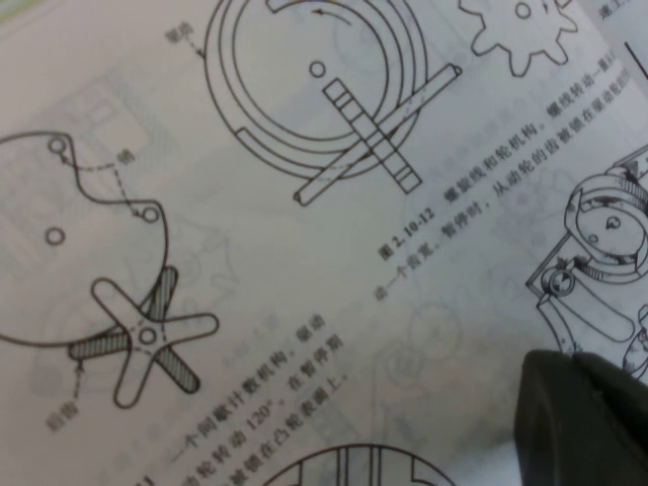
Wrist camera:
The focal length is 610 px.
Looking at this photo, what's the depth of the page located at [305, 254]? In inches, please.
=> 4.8 inches.
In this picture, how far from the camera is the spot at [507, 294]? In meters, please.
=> 0.130 meters.
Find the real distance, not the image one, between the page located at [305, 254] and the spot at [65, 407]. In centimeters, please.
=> 5.1 centimeters.
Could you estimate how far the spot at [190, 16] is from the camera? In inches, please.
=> 4.9 inches.
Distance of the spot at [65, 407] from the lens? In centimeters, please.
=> 10.9 centimeters.
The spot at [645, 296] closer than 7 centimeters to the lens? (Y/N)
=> N.
